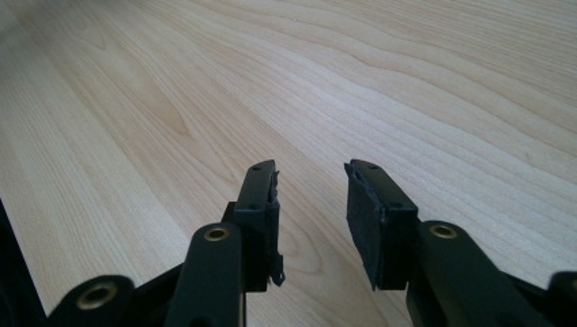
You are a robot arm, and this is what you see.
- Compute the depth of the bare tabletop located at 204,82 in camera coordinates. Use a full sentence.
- The z-distance from the camera to the bare tabletop located at 204,82 is 20.7 centimeters.
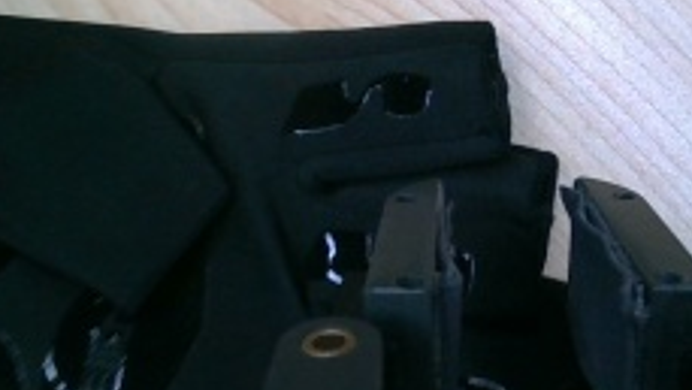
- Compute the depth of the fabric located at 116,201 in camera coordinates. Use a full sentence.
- The z-distance from the camera to the fabric located at 116,201 is 12.7 centimeters.
